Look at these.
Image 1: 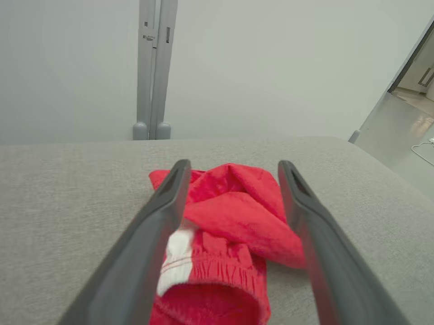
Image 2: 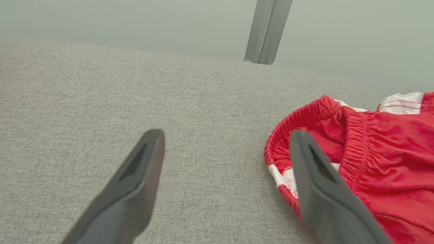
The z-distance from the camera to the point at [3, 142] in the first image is 0.55m.
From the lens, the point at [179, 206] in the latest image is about 0.21m away.
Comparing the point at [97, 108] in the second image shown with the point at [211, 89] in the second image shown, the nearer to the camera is the point at [97, 108] in the second image shown.
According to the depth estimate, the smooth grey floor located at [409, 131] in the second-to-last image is 1.96m from the camera.
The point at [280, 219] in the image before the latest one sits 0.21m from the camera.
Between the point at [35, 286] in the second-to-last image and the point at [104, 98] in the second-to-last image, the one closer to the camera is the point at [35, 286] in the second-to-last image.
